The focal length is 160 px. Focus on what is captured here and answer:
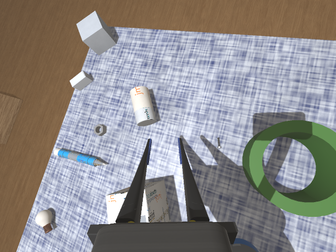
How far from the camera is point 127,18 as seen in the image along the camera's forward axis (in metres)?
1.583

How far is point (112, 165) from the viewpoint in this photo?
11.55 inches

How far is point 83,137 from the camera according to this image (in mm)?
321

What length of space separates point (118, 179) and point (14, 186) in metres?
1.971

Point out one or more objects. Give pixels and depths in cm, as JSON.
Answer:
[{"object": "bulb", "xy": [45, 220], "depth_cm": 28.9}, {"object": "bolt", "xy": [218, 143], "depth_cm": 24.9}, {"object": "marker", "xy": [78, 157], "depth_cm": 29.8}, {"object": "battery", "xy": [142, 106], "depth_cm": 26.3}, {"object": "nut", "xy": [98, 128], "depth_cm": 31.1}, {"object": "cube", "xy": [96, 33], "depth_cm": 30.3}]

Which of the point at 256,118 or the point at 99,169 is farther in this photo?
the point at 99,169

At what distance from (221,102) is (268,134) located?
0.090m

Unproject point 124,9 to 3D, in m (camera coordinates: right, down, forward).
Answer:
(-0.425, -1.156, 1.612)

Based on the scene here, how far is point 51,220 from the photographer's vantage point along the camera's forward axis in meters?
0.299

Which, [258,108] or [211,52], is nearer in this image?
[258,108]

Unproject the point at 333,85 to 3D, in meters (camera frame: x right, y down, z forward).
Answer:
(0.231, -0.057, 0.226)

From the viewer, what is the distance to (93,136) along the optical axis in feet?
1.035

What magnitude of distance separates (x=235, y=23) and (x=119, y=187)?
4.900ft

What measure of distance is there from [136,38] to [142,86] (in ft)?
0.419

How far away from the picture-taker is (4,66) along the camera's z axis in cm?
196.0

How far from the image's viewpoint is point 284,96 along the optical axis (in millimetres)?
240

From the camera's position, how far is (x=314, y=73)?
0.235m

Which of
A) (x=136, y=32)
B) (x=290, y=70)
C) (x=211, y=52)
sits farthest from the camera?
(x=136, y=32)
